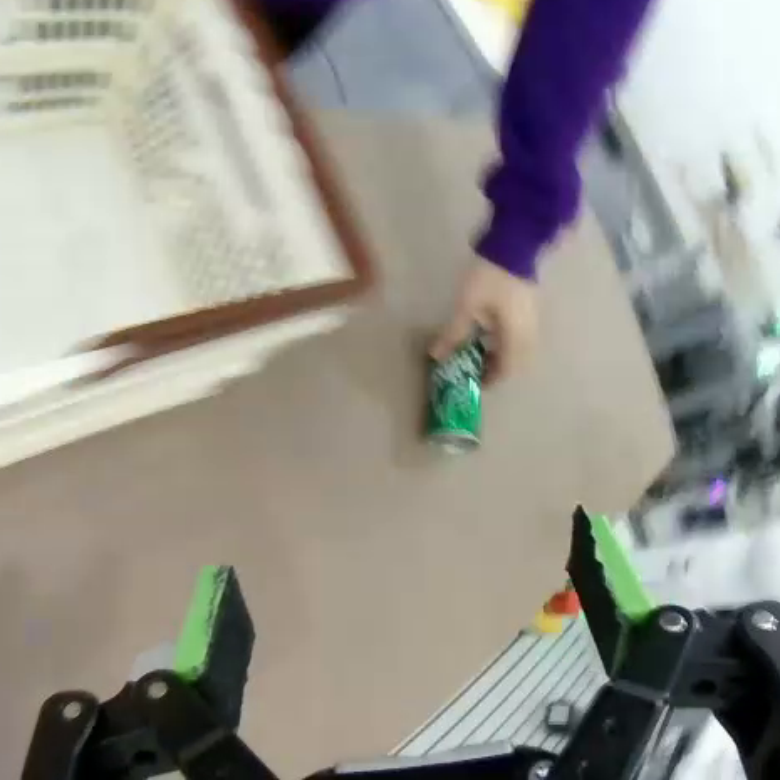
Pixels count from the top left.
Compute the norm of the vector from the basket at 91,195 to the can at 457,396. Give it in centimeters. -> 35.5 centimeters.
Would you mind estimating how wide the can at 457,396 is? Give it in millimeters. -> 48 millimeters.
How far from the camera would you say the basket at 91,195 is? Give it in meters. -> 0.418 meters.
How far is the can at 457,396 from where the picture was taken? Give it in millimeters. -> 545 millimeters.
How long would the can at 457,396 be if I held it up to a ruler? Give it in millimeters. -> 93 millimeters.
